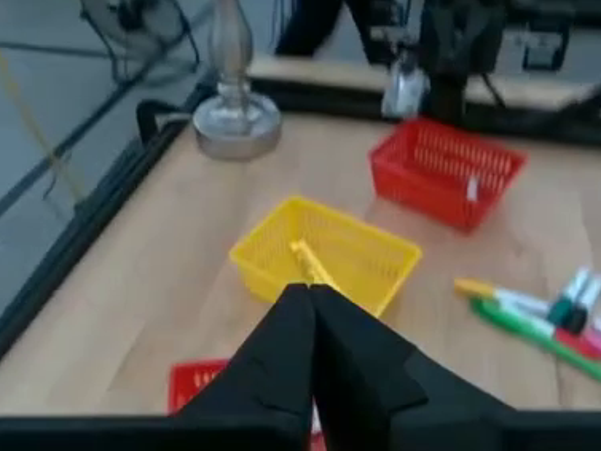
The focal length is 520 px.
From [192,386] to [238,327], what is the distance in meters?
0.103

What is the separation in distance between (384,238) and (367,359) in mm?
454

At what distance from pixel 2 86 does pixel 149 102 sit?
2481mm

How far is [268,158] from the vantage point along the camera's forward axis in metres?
0.721

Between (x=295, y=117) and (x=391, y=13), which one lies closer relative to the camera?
(x=391, y=13)

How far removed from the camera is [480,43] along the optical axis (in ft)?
1.588

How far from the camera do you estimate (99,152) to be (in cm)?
224.4

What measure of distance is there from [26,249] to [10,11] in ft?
8.778

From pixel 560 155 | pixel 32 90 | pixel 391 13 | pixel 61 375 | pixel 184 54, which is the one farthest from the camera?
pixel 184 54

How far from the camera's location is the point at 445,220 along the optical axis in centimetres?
61.8

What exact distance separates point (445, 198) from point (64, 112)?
7.882ft

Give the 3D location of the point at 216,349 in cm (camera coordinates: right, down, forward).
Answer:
(-8.1, 11.8, 48.8)

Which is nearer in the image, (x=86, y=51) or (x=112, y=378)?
(x=112, y=378)

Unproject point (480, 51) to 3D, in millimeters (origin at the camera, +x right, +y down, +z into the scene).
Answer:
(165, -161, 487)

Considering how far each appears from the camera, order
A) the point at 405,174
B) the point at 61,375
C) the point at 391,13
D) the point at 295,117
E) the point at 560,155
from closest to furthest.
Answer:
the point at 61,375
the point at 391,13
the point at 405,174
the point at 560,155
the point at 295,117

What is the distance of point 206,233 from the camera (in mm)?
606

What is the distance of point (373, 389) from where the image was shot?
6.5 cm

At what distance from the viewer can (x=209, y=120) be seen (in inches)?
28.42

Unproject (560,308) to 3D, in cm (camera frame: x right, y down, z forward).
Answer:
(24.7, 7.9, 51.8)

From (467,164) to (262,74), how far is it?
0.395 meters

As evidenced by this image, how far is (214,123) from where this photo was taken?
0.717 metres

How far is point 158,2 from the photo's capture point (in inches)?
103.27

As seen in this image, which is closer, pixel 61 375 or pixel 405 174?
pixel 61 375
